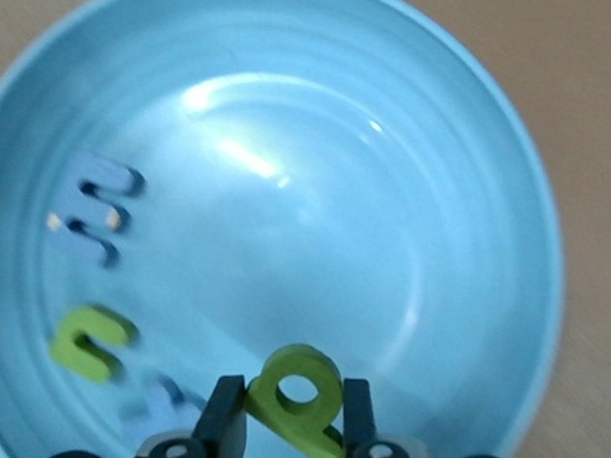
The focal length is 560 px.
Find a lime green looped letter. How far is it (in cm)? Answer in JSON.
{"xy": [301, 422], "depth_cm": 15.0}
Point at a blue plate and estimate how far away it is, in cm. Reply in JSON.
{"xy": [342, 199], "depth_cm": 19.4}
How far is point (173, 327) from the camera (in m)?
0.198
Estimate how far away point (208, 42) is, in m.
0.187
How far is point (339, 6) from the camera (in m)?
0.176
